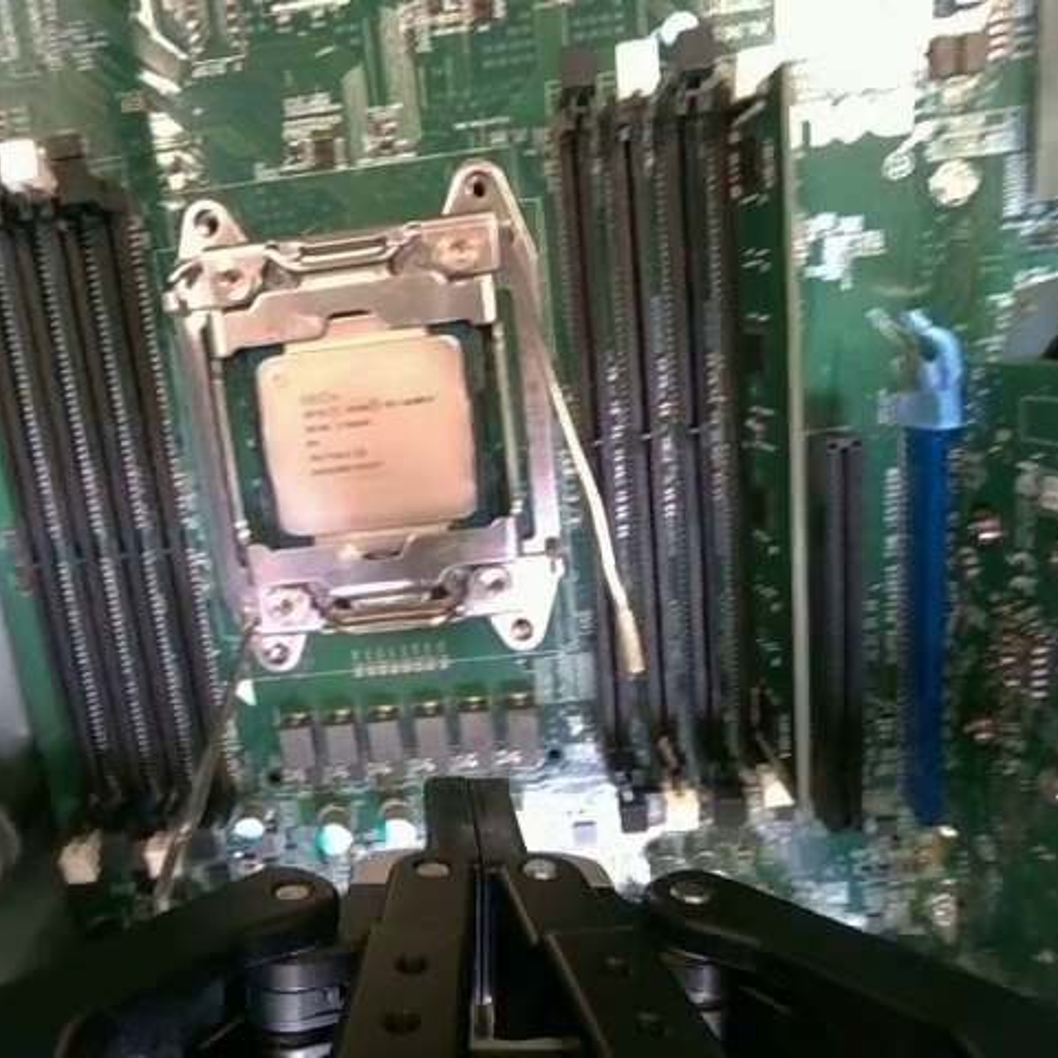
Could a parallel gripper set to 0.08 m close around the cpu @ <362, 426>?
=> yep
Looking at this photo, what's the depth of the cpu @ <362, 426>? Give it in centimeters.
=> 17.9 cm, roughly.
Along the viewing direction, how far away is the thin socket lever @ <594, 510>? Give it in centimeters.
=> 18.7 cm.
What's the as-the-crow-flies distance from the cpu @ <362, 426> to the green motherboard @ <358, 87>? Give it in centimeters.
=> approx 6.7 cm
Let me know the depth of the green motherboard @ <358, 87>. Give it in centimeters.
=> The camera is 17.1 cm from the green motherboard @ <358, 87>.
